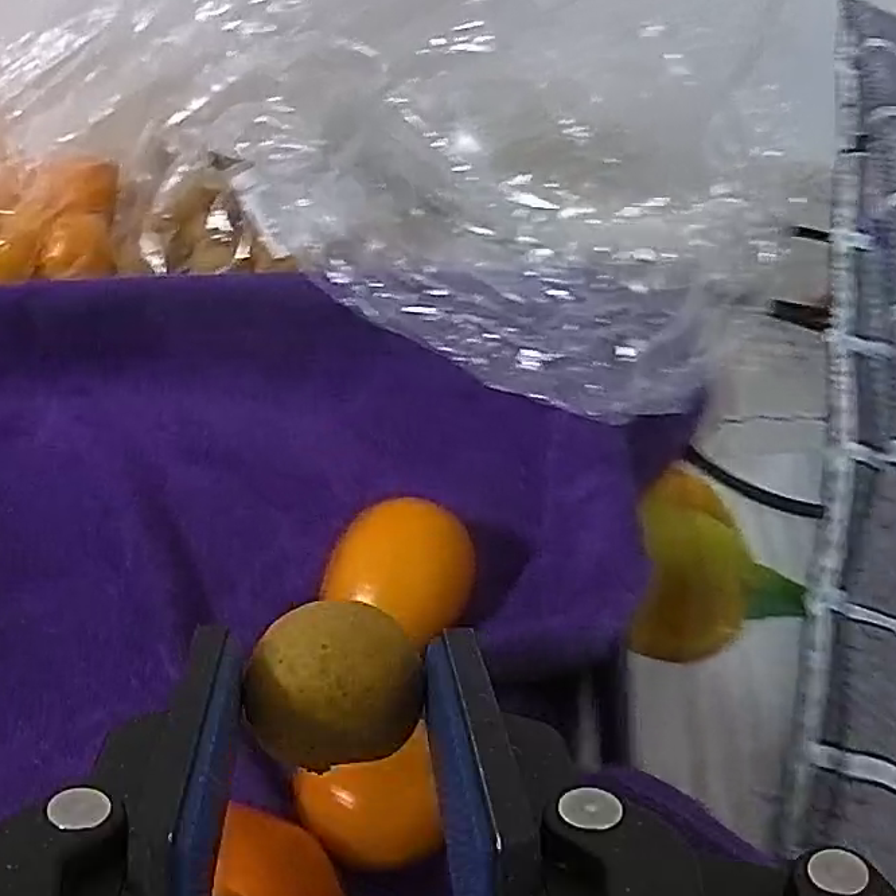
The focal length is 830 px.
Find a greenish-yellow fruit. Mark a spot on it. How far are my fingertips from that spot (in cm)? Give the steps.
Where the fingertips would meet: at (340, 669), depth ≈ 12.9 cm
Greenish-yellow fruit: at (335, 684), depth ≈ 11.2 cm
Forward = object depth - fingertip depth = 11.2 - 12.9 = -1.7 cm
Right of the fingertips ≈ -0.1 cm
Down from the fingertips ≈ -0.3 cm
Distance = √(forward² + right² + down²) = √((-1.7)² + (-0.1)² + (-0.3)²) = 1.7 cm
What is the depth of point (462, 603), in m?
0.18
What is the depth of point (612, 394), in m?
0.20
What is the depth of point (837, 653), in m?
0.16
